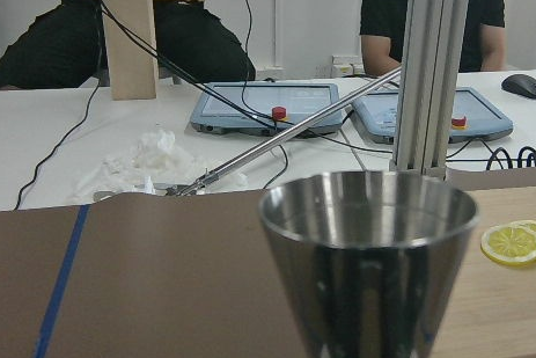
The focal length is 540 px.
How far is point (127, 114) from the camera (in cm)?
111.9
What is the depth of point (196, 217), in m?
0.597
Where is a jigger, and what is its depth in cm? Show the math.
Location: (347, 280)
Opposite edges: (280, 275), (455, 275)
Size in the image = 455 − 280 = 175 px
Actual size ≈ 8.1 cm
Depth = focal length × actual size / size in the image = 540 × 8.1 / 175 = 25.0 cm
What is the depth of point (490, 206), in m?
0.610
